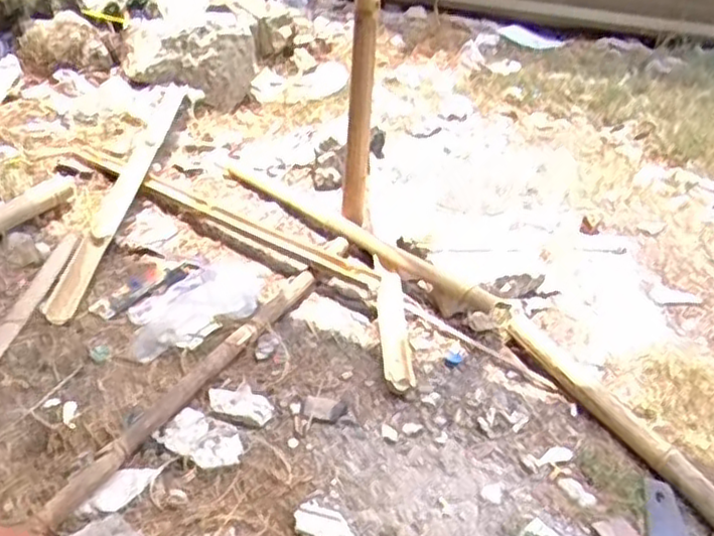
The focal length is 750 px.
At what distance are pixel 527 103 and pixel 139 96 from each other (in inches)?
39.82

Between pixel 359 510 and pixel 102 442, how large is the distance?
362 millimetres

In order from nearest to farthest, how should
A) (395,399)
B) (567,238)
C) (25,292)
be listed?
(395,399), (25,292), (567,238)

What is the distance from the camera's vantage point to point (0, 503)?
0.924 meters

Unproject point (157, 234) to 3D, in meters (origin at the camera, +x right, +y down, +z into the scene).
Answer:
(-0.383, -0.065, 1.434)

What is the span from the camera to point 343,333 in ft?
4.055

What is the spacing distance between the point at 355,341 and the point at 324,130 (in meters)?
0.715

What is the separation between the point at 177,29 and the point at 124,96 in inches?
8.18

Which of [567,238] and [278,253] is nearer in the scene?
[278,253]

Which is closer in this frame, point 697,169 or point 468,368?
point 468,368

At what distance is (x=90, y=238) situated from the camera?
1338 millimetres

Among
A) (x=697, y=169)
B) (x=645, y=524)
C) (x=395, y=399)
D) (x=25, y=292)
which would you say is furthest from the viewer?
(x=697, y=169)

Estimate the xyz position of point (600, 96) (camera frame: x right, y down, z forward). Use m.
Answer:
(0.660, -0.465, 2.021)

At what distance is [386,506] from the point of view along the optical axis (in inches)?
37.38

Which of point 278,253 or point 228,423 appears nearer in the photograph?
point 228,423

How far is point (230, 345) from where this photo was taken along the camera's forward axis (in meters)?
1.149

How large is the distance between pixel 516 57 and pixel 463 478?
153.0cm

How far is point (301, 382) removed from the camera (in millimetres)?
1130

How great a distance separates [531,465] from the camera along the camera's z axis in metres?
1.032

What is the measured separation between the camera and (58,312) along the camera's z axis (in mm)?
1203

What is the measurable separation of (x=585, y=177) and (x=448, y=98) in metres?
0.490

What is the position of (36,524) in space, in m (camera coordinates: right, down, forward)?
(-0.369, 0.295, 0.859)

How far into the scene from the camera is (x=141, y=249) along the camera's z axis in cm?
138.0
